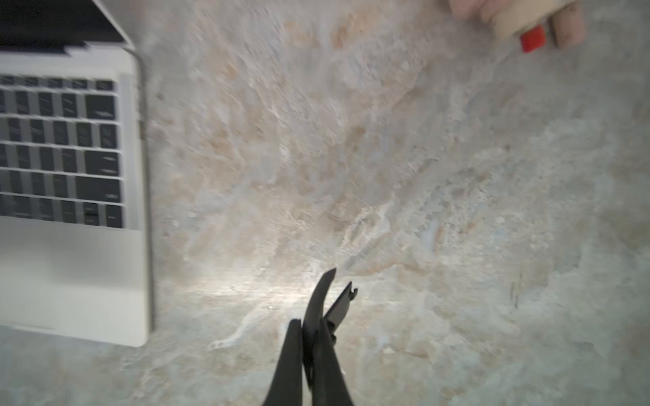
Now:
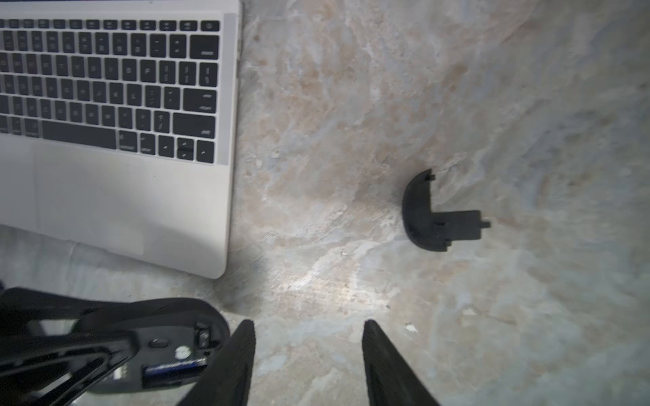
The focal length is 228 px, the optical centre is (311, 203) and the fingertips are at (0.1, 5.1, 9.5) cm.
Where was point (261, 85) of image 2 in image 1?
[169, 144]
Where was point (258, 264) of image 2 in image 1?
[186, 325]
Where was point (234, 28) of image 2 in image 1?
[130, 89]
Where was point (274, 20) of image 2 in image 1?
[176, 79]
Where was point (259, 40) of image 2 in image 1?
[163, 99]
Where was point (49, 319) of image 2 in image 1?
out of view
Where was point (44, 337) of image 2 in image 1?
out of view
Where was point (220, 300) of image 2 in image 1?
[150, 364]
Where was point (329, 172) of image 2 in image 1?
[248, 229]
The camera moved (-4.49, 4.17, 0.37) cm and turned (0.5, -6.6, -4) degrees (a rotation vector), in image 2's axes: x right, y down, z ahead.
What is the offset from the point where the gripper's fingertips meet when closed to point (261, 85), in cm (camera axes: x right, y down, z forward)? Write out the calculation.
Same point in image 1: (169, 144)
Lens distortion: small
Without the rotation = (169, 144) rotated by (-0.5, 6.6, 4) degrees = (207, 141)
Shift in y = 141 - 85 = 56 px
Pixels from centre = 141 - 203 = -62 px
Depth = (focal length × move down - pixels from centre × move ahead) / shift = (228 × 4.17 - (-62) × 0.37) / 56 = (950.76 - (-22.94)) / 56 = 973.7 / 56 = 17.4 cm
Right of the camera ≈ -3.8 cm
Down from the camera ≈ -8.4 cm
From the fingertips = (right, down, depth) - fingertips = (-3.8, -8.4, 17.4) - (0.1, 5.1, 9.5) = (-3.9, -13.5, 7.9) cm
Between the fingers? no
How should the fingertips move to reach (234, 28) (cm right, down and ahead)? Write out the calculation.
Same point in image 1: (130, 89)
Lens distortion: small, but non-square pixels can throw off triangulation
Estimated depth ≈ 17.4 cm
Right of the camera ≈ -5.8 cm
Down from the camera ≈ -12.4 cm
From the fingertips = (right, down, depth) - fingertips = (-5.8, -12.4, 17.4) - (0.1, 5.1, 9.5) = (-5.9, -17.5, 7.9) cm
Between the fingers? no
